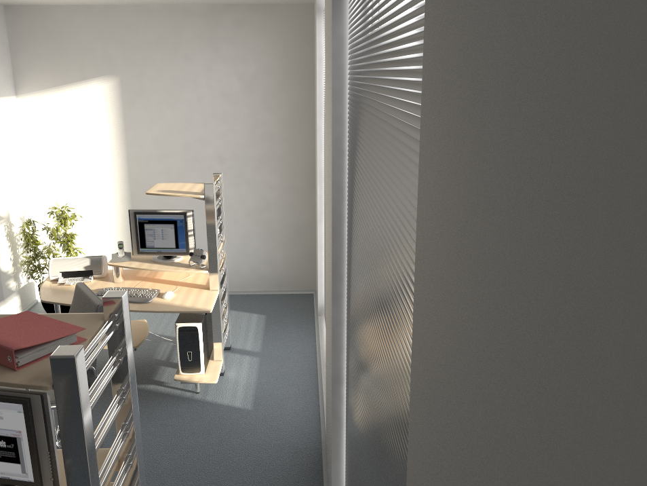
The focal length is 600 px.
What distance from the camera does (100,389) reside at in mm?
2021

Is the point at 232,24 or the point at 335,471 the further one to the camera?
the point at 232,24

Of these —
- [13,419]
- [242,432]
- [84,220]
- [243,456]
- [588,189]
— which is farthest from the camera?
[84,220]

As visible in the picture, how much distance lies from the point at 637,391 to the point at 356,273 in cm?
202

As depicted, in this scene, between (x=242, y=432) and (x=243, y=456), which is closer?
(x=243, y=456)

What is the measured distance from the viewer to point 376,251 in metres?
1.62

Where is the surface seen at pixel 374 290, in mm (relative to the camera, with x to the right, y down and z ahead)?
(142, 131, 1675)

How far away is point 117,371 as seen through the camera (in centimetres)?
224

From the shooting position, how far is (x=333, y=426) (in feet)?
9.90

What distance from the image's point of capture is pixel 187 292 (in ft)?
15.0

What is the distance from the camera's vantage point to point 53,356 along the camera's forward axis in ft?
5.61

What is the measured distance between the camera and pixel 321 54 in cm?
521

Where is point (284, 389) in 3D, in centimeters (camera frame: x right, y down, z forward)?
(-30, 112, 463)

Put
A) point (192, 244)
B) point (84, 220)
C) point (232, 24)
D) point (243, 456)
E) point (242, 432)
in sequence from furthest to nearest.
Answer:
1. point (84, 220)
2. point (232, 24)
3. point (192, 244)
4. point (242, 432)
5. point (243, 456)

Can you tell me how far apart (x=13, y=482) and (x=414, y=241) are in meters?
1.84

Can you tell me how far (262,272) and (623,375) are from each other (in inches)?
251

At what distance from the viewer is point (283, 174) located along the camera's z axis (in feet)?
20.6

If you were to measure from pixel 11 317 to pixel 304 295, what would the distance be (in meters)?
4.57

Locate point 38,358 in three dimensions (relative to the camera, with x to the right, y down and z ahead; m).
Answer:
(-0.90, 0.36, 1.88)

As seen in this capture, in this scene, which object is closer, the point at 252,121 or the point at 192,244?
the point at 192,244

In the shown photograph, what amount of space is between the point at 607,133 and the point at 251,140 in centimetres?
607

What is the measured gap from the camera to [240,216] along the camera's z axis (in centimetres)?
639

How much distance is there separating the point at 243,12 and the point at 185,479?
429 centimetres
